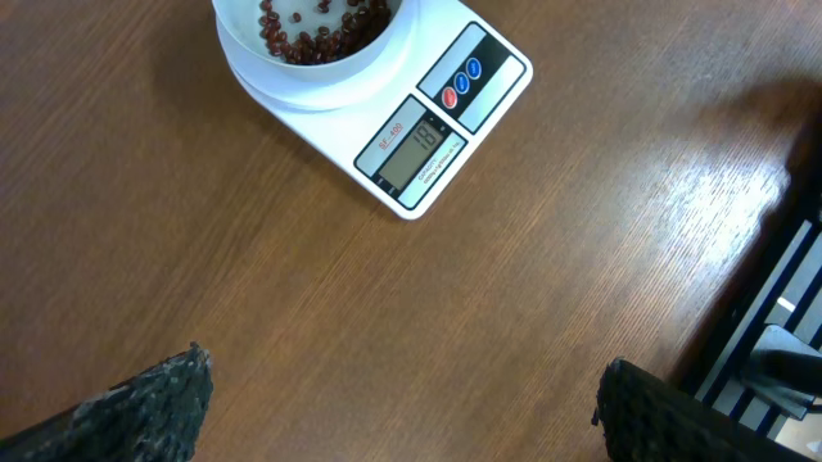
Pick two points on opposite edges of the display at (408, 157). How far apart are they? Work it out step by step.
True size: about 5.2 cm
Edge pixels: (389, 182), (433, 128)
Apparent size = sqrt((433 - 389)^2 + (182 - 128)^2) = 70 px
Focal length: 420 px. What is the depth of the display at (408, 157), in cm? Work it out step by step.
Distance = focal length * true size / apparent size = 420 * 5.2 / 70 = 31.2 cm
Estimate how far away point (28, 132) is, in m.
0.325
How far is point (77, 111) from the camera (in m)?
0.326
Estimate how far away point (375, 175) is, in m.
0.300
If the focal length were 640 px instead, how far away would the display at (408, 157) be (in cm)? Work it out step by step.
Distance = focal length * true size / apparent size = 640 * 5.2 / 70 = 47.5 cm
